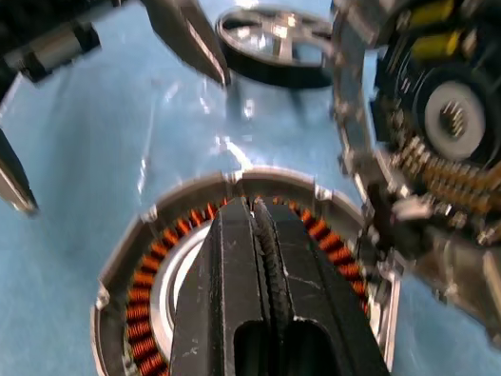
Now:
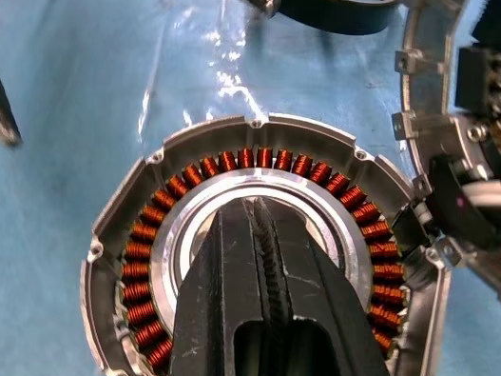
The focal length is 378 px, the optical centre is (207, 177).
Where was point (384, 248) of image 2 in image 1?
[348, 269]
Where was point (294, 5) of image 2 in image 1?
[261, 72]
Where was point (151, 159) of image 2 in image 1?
[145, 218]
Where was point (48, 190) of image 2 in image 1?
[63, 256]
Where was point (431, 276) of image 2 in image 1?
[389, 289]
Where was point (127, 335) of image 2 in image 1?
[135, 374]
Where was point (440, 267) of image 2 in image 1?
[393, 279]
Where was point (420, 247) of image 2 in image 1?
[377, 263]
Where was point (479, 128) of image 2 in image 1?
[400, 160]
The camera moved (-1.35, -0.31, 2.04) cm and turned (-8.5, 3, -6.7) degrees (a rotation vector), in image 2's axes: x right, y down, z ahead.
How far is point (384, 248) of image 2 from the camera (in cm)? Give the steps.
In image 1: (348, 269)
Lens distortion: small
With the camera's turn undone = (348, 269) rotated by (8.5, -3, 6.7) degrees = (315, 224)
Disparity in x = 315 - 384 = -69 px
Pixels from centre = 315 - 207 = 108 px
Depth = (focal length * move right - pixels from centre * move ahead) / disparity = (378 * (-1.35) - 108 * 2.04) / (-69) = (-510.3 - 220.32) / (-69) = -730.62 / (-69) = 10.6 cm
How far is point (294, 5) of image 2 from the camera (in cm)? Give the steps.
In image 1: (261, 72)
Lens distortion: small
With the camera's turn undone = (261, 72) rotated by (8.5, -3, 6.7) degrees = (259, 16)
Disparity in x = 259 - 294 = -35 px
Pixels from centre = 259 - 207 = 52 px
Depth = (focal length * move right - pixels from centre * move ahead) / disparity = (378 * (-1.35) - 52 * 2.04) / (-35) = (-510.3 - 106.08) / (-35) = -616.38 / (-35) = 17.6 cm
